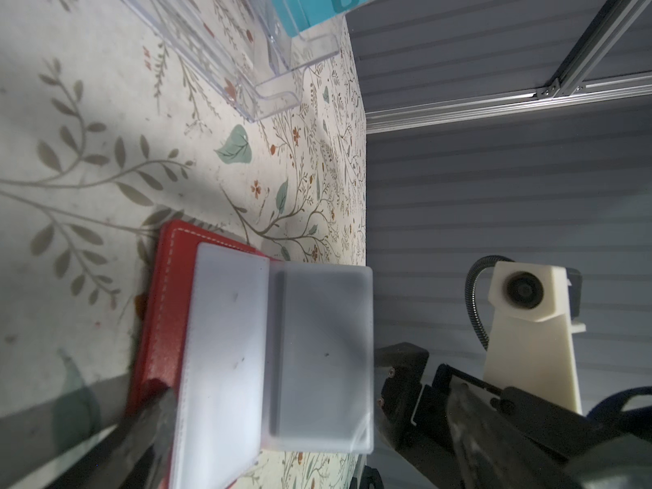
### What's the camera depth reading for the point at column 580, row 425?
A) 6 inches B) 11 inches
A

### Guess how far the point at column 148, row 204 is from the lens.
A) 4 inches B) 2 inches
A

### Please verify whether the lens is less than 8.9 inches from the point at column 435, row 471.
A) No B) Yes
B

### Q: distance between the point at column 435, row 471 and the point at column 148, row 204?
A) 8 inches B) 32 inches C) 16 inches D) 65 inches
A

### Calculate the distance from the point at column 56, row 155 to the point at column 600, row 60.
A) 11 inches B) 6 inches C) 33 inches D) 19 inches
C

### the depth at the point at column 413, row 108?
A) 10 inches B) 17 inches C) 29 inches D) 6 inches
C

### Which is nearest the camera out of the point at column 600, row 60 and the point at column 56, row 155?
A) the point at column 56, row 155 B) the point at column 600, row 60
A

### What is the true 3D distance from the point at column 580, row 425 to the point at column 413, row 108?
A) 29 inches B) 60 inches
A

